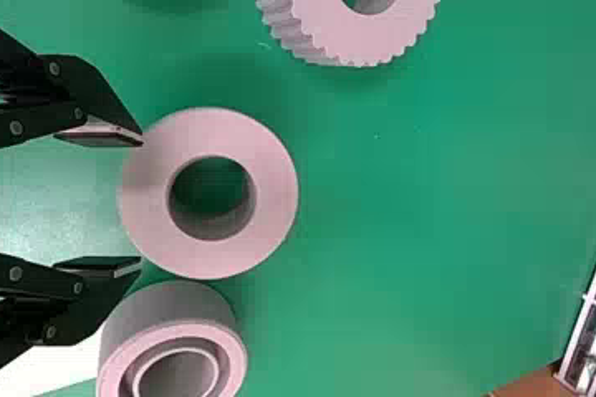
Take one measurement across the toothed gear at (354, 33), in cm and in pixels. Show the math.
Actual size ≈ 9.1 cm
Endpoints: (272, 33), (421, 33)
Apparent size = 421 − 272 = 149 px
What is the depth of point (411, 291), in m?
0.364
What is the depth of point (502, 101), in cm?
32.6
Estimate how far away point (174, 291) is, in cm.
24.9
